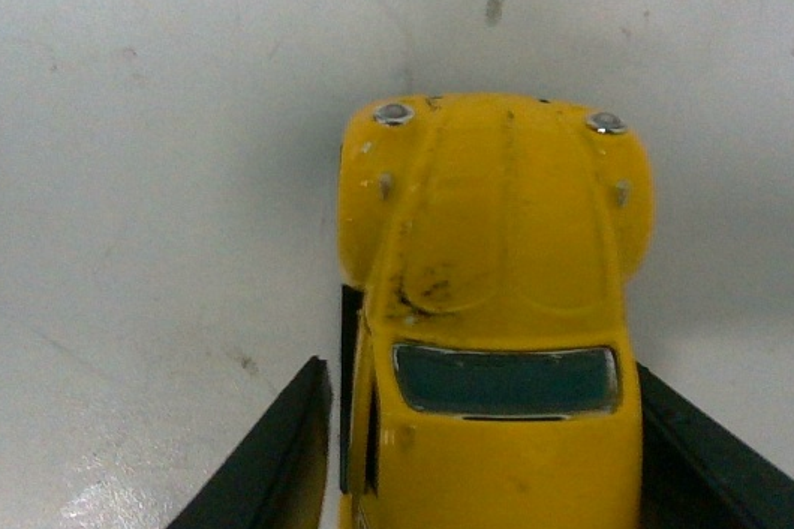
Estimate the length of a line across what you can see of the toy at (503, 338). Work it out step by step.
Real size ≈ 3.6 cm
Edges: (357, 338), (628, 338)
Size in the image = 628 − 357 = 271 px
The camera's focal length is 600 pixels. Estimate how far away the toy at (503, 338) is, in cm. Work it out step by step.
Depth = focal length × real size ÷ size in the image = 600 × 3.6 ÷ 271 = 8.0 cm
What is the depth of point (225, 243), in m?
0.11
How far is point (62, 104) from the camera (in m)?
0.10
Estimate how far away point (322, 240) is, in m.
0.11
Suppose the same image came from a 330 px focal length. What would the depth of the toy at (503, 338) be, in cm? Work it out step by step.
Depth = focal length × real size ÷ size in the image = 330 × 3.6 ÷ 271 = 4.4 cm
